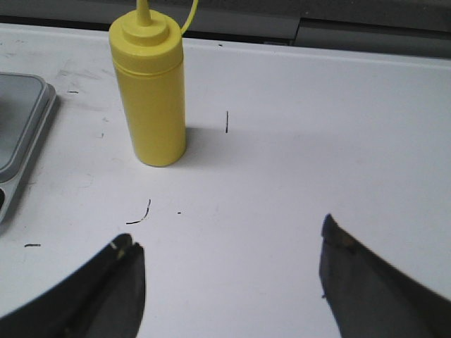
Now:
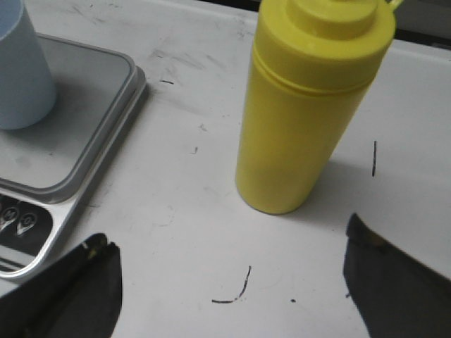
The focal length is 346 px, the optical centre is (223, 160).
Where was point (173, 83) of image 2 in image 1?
[78, 92]
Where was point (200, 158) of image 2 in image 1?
[107, 140]
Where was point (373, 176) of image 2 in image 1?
[226, 132]
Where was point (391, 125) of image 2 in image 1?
[236, 100]
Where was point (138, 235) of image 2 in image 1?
[68, 196]
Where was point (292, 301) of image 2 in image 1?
[179, 213]
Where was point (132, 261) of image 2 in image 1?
[67, 212]
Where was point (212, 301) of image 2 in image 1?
[126, 223]
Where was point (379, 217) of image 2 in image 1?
[231, 156]
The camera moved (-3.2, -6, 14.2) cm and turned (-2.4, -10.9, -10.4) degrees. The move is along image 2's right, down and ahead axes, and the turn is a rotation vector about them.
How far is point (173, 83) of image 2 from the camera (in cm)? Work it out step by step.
In image 1: (78, 92)
Lens distortion: small
With the camera's turn undone = (78, 92) rotated by (2.4, 10.9, 10.4) degrees = (164, 63)
Parallax in y = 63 - 83 = -20 px
Pixels from centre = 63 - 160 = -97 px
Depth = (focal length * move down - pixels from centre * move ahead) / parallax = (346 * (-6) - (-97) * 14.2) / (-20) = (-2076 - (-1377.4)) / (-20) = -698.6 / (-20) = 34.9 cm
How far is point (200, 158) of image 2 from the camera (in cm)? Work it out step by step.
In image 1: (107, 140)
Lens distortion: small
With the camera's turn undone = (107, 140) rotated by (2.4, 10.9, 10.4) degrees = (182, 113)
Parallax in y = 113 - 158 = -45 px
Pixels from centre = 113 - 160 = -47 px
Depth = (focal length * move down - pixels from centre * move ahead) / parallax = (346 * (-6) - (-47) * 14.2) / (-45) = (-2076 - (-667.4)) / (-45) = -1408.6 / (-45) = 31.3 cm
